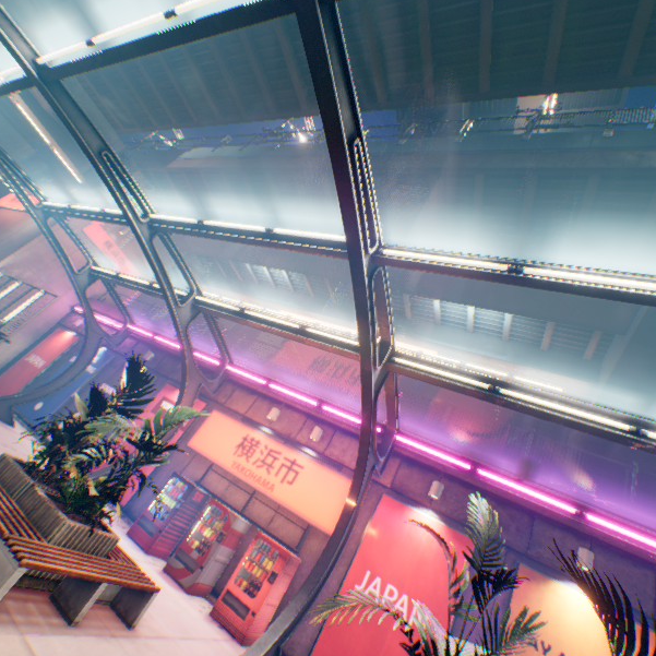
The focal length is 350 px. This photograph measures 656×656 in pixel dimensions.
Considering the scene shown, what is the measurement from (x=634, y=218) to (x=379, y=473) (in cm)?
1178

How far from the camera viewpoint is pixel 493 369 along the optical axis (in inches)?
708

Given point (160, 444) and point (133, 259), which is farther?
point (133, 259)

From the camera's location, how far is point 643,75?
9009 millimetres

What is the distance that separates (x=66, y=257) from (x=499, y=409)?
110ft

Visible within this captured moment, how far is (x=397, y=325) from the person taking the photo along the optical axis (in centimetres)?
2046

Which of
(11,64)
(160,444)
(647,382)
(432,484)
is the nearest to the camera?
(160,444)

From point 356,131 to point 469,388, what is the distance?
17.1 feet

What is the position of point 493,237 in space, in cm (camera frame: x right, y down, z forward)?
(691, -375, 1449)

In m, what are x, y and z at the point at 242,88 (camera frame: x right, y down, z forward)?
(-3.72, -10.45, 15.56)

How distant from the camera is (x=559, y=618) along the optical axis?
24.1 feet

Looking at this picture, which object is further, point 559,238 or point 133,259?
point 133,259

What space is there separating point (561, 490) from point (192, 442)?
38.4 ft

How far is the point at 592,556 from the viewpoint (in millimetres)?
7705

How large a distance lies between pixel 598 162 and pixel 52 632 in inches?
649

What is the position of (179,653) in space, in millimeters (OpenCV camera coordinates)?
(-2481, 5453, 5785)

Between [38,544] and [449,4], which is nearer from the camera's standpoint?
[38,544]

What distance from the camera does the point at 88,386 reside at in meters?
16.8

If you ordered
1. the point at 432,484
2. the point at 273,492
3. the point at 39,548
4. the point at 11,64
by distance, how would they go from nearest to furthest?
the point at 39,548 < the point at 432,484 < the point at 273,492 < the point at 11,64

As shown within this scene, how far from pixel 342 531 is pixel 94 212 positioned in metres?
12.7

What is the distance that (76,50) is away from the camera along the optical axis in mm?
6526

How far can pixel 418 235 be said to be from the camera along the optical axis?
1635cm

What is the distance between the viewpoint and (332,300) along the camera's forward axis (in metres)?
23.3
